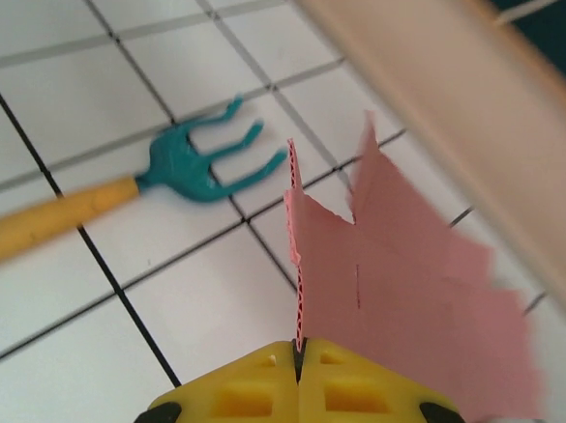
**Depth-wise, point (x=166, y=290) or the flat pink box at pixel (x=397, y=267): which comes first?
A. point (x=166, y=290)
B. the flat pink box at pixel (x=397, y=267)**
A.

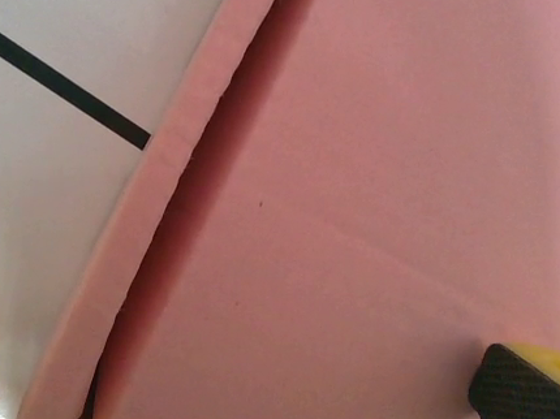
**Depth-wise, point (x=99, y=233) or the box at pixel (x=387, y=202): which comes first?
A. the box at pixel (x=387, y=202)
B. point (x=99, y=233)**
A.

